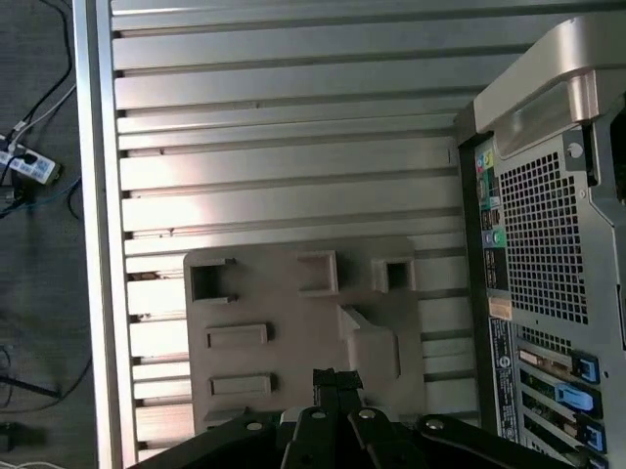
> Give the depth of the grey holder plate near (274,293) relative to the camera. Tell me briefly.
363 millimetres, roughly.
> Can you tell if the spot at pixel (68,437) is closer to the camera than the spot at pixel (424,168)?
No.
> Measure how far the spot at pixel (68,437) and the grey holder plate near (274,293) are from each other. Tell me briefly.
Roughly 1201 millimetres in a straight line.
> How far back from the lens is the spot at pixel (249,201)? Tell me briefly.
About 373 millimetres.
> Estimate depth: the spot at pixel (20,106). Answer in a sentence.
It's 1205 millimetres away.
